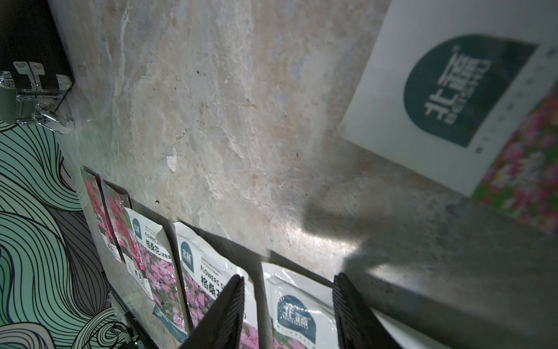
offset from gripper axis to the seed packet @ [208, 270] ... 6.3 cm left and 5.2 cm down
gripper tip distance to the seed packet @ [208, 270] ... 9.5 cm
